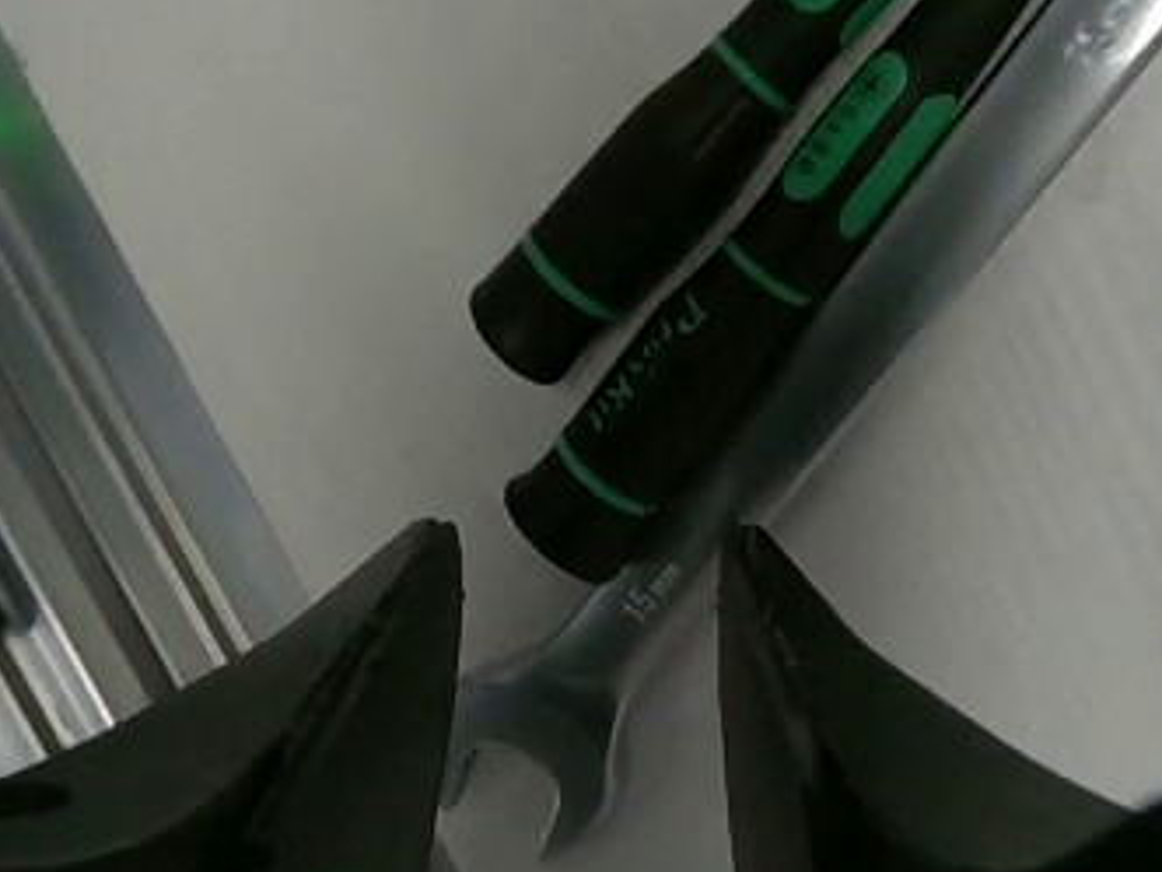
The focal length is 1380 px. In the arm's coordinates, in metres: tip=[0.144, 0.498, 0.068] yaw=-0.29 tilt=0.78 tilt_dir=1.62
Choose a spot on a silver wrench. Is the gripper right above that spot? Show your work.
Silver wrench: pixel (1013, 124)
Going straight down, the gripper lands at: (680, 492)
Error right in the image ≈ 0.040 m
Error up in the image ≈ 0.047 m
Image right, in the arm's axes = (cos(yaw), sin(yaw)) = (cos(-0.29), sin(-0.29)) = (0.958, -0.286)
Image up, in the arm's axes = (-sin(yaw), cos(yaw)) = (0.286, 0.958)
Move = error right * image right + error up * image up = 0.040 * (0.958, -0.286) + 0.047 * (0.286, 0.958) = (0.052, 0.034) m
Goal = tip + move = (0.144, 0.498) + (0.052, 0.034) = (0.196, 0.532) m
Length of the move = sqrt(0.052^2 + 0.034^2) = 0.062 m
Lined up (within 0.02 m)? 0.062 >= 0.02, so no
